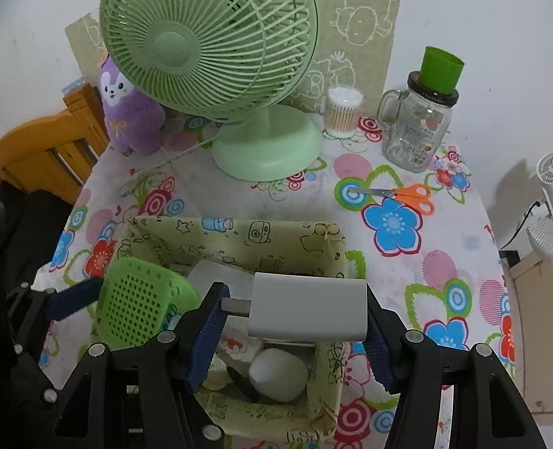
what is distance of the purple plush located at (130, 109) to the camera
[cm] 32.1 cm
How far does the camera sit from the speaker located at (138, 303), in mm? 141 mm
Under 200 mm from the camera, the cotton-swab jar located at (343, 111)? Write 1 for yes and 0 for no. 0
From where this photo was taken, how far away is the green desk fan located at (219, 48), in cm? 14.6 cm
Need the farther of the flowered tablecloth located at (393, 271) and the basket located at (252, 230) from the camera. the flowered tablecloth
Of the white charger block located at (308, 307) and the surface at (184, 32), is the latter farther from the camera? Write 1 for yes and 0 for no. 1
